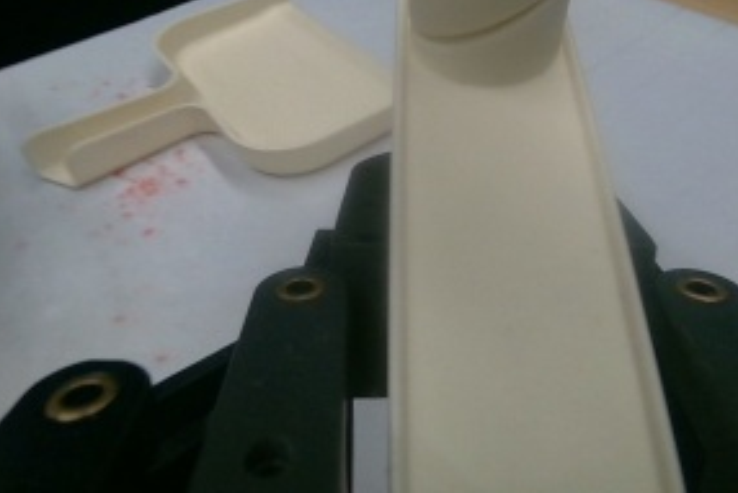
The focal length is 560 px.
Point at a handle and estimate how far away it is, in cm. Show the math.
Location: (83, 150)
Endpoints: (36, 169), (198, 101)
Span in the image = sqrt((198 - 36)^2 + (169 - 101)^2) = 176 px
Real span ≈ 8.6 cm
Distance from the camera = focal length * real span / span in the image = 560 * 8.6 / 176 = 27.4 cm
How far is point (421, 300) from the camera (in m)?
0.073
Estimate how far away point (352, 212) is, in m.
0.090
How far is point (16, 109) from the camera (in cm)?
33.0
